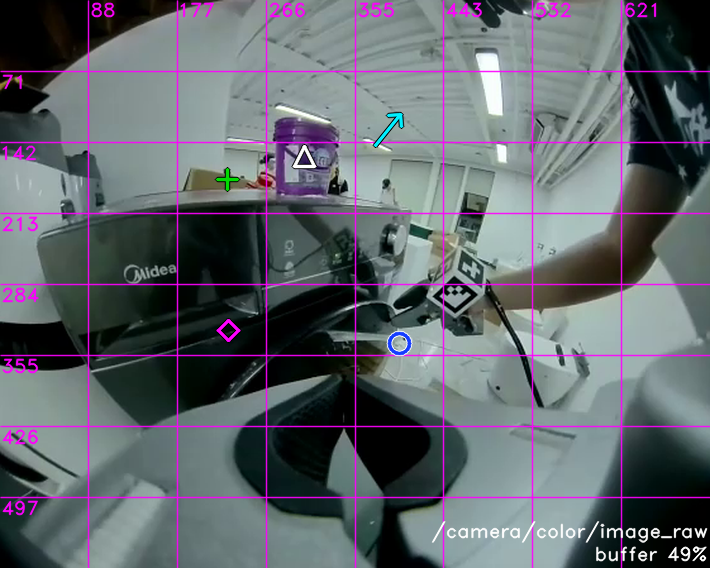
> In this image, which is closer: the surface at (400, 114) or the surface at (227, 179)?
the surface at (227, 179)
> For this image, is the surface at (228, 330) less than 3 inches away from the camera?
no
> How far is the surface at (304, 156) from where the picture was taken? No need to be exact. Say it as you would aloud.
fifteen inches
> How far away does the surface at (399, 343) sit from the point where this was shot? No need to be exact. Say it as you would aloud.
sixty-four inches
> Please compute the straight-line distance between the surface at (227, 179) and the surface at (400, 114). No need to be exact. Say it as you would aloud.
one hundred forty inches
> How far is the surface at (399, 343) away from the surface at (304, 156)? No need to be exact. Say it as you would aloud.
sixty-two inches
